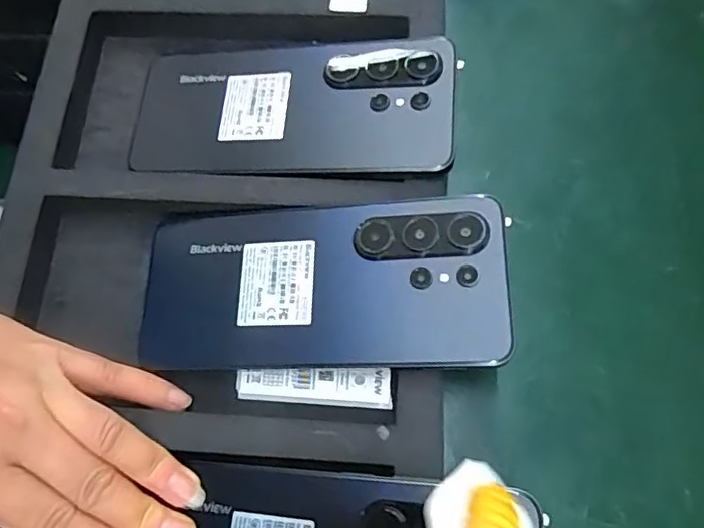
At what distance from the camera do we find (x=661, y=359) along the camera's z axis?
0.893 ft

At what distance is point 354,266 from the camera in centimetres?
25.4

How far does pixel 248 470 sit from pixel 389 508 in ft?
0.20

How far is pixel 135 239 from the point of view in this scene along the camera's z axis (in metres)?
0.29

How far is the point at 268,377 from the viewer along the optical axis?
26.2cm

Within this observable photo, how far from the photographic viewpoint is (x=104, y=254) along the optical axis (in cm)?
28.6

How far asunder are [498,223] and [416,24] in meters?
0.13

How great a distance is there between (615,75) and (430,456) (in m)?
0.24

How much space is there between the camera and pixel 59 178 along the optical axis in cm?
28.0

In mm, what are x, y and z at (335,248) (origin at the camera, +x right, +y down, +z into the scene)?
(-8, -7, 257)

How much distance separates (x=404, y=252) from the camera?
252mm

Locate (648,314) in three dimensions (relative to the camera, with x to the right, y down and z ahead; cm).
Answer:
(14.5, 2.5, 28.1)

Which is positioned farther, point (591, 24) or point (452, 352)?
point (591, 24)

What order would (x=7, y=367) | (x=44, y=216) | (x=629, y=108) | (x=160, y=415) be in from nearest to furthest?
(x=7, y=367), (x=160, y=415), (x=44, y=216), (x=629, y=108)

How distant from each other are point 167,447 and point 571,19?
327 millimetres

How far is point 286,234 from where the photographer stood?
0.872ft

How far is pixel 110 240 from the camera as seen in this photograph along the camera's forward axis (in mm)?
287

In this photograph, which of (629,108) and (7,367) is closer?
(7,367)

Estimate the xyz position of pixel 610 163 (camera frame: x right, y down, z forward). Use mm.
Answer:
(141, -55, 315)

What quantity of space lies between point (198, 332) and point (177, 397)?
31 mm

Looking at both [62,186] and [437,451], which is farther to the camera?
[62,186]

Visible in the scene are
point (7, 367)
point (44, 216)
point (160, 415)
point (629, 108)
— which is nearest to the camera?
point (7, 367)

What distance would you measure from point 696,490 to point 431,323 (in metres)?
0.14
